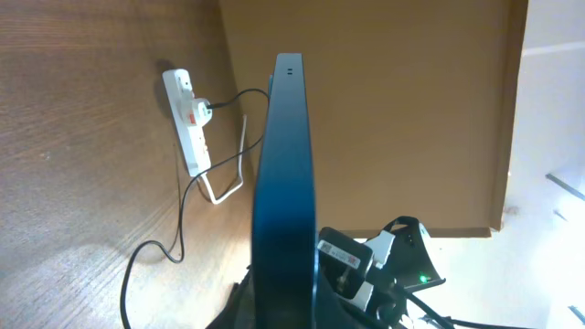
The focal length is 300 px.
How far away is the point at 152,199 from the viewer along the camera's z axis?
470mm

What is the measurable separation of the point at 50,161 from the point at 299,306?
35.9 centimetres

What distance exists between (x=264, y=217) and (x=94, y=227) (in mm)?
382

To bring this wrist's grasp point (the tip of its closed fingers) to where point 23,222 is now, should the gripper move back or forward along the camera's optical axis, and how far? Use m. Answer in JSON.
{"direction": "forward", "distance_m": 0.183}

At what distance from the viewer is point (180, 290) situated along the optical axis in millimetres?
527

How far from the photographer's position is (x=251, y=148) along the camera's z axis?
1.001 m

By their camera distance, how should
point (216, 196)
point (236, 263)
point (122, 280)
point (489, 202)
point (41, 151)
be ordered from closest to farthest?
point (41, 151), point (122, 280), point (216, 196), point (236, 263), point (489, 202)

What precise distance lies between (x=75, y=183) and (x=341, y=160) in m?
0.749

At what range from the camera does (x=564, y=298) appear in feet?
8.564

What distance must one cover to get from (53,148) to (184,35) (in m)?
0.403

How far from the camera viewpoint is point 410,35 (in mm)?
812

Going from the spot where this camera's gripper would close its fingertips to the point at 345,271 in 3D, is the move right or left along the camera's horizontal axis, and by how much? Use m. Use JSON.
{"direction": "right", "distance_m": 0.038}

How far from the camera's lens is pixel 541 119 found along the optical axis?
2.146 metres

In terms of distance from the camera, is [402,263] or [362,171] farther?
[362,171]

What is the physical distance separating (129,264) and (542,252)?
10.550 ft

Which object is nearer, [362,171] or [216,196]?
[216,196]

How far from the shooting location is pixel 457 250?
8.546ft

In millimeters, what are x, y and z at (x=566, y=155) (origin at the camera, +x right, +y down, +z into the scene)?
(2062, -71, 2216)

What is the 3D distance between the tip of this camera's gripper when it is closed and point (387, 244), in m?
0.156

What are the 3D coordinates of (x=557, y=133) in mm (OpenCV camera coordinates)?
(1950, -231, 2167)

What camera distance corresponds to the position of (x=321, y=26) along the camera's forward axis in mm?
840

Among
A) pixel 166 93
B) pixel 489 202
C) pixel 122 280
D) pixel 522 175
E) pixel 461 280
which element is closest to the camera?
pixel 122 280

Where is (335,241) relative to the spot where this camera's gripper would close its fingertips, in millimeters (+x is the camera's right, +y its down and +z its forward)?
(32, 21, 118)

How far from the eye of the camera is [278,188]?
0.065 metres

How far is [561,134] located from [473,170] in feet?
6.248

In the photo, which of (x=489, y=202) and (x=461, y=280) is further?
(x=461, y=280)

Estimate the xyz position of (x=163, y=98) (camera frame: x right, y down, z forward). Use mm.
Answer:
(-231, -119, 525)
